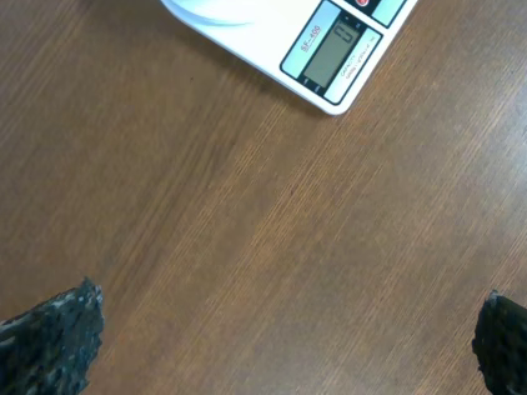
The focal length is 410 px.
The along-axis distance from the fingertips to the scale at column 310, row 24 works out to 26.2cm.
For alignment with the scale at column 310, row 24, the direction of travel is right.
